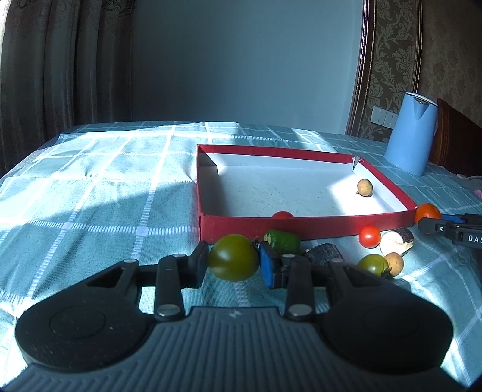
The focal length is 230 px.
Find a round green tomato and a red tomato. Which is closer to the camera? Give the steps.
Round green tomato: pixel (233, 260), depth ≈ 13.5 cm
Red tomato: pixel (370, 236), depth ≈ 21.8 cm
Comparison: 13.5 < 21.8
Closer: round green tomato
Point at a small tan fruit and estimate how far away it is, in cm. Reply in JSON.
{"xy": [394, 259], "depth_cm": 18.1}
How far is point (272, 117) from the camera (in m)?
1.157
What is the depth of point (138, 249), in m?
0.190
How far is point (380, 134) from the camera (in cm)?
101.7
